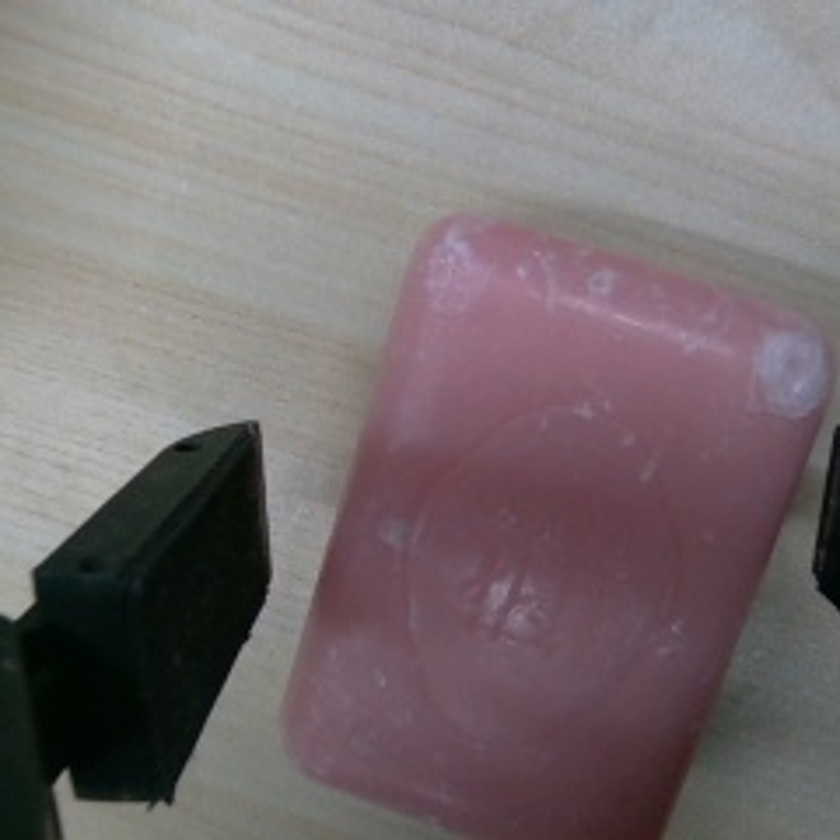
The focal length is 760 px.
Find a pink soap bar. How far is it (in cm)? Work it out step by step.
Position in the image: (593, 428)
Edges: (350, 486), (748, 608)
Apparent span = √((748 - 350)² + (608 - 486)²) = 416 px
Real span ≈ 5.1 cm
Depth = focal length × real span / apparent span = 760 × 5.1 / 416 = 9.3 cm
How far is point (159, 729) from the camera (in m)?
0.067
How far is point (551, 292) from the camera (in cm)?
8.8
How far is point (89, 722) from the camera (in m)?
0.066
